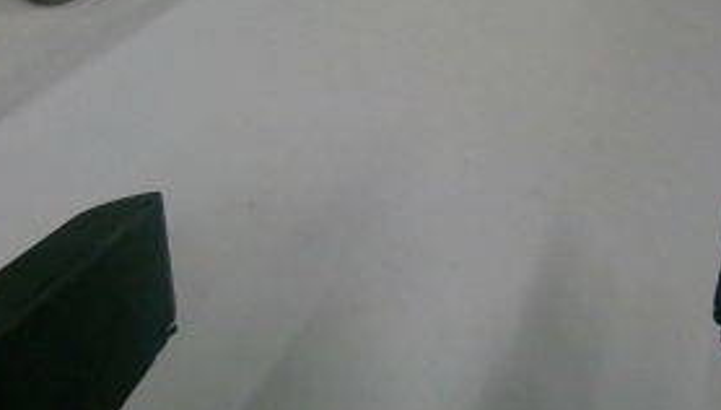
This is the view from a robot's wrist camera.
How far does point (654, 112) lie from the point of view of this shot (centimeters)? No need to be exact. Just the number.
18
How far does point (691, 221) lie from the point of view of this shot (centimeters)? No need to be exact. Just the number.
15
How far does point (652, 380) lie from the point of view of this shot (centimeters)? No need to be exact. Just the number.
13
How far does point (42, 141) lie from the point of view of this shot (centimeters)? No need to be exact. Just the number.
16
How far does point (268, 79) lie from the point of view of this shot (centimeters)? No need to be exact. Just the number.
18
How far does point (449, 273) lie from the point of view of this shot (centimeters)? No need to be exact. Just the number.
14
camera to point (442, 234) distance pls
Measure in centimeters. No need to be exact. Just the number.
15
